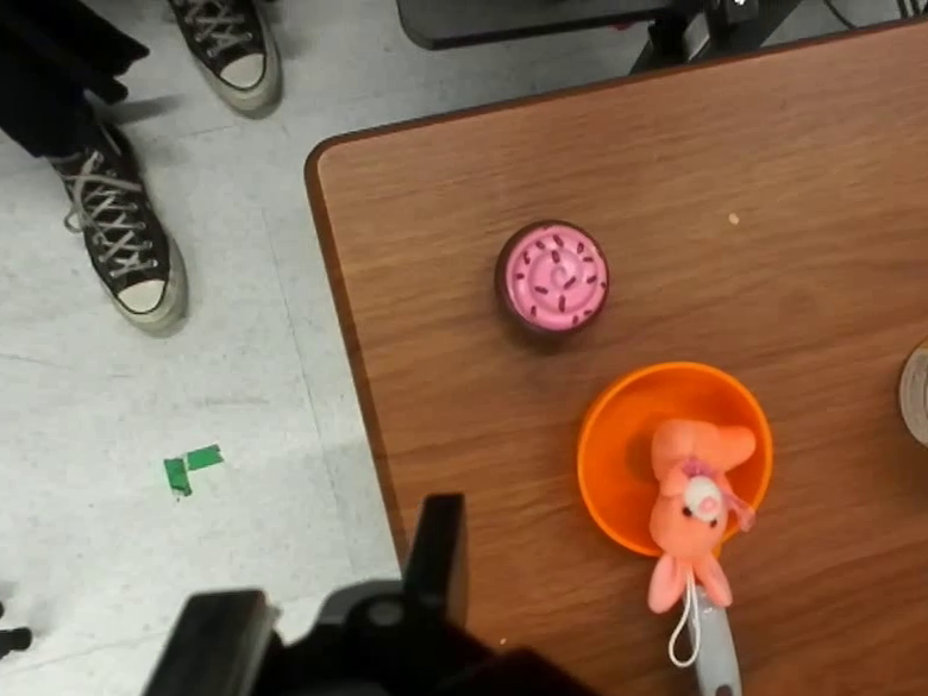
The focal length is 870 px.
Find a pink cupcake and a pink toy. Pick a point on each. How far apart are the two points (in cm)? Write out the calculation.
Pink cupcake: pixel (555, 281), depth ≈ 36.1 cm
Pink toy: pixel (688, 524), depth ≈ 37.8 cm
Difference across the image ≈ 11.8 cm
Depth difference = 37.8 − 36.1 = 1.7 cm
Straight-line distance = √(difference across the image² + depth difference²) = √(11.8² + 1.7²) = 11.9 cm
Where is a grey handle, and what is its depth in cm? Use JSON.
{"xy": [719, 668], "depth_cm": 39.6}
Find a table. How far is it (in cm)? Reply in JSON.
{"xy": [813, 177], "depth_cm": 42.1}
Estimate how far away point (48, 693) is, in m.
1.10
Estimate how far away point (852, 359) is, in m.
0.43
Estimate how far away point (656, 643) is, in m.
0.42
